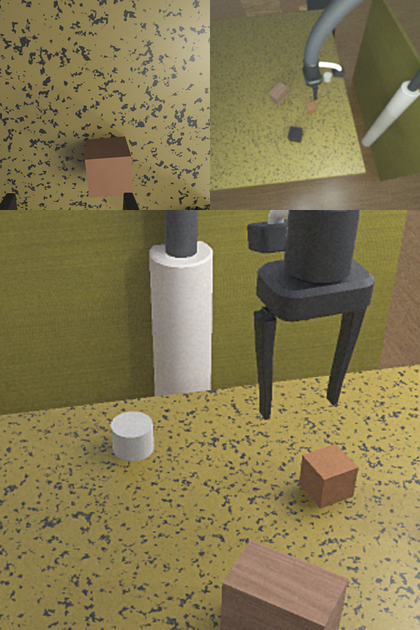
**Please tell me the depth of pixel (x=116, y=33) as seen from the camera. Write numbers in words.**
Seven inches.

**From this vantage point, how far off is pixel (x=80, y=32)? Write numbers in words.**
Seven inches.

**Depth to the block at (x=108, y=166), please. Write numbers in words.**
Seven inches.

